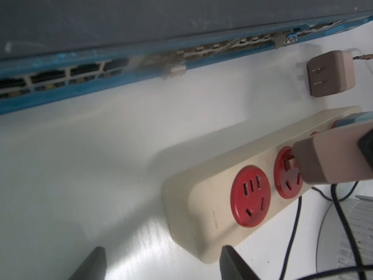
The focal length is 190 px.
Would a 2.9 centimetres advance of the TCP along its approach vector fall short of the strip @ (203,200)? no
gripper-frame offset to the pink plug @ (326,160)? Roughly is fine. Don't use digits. right: ten centimetres / up: three centimetres / forward: three centimetres
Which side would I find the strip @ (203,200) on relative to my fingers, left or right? right
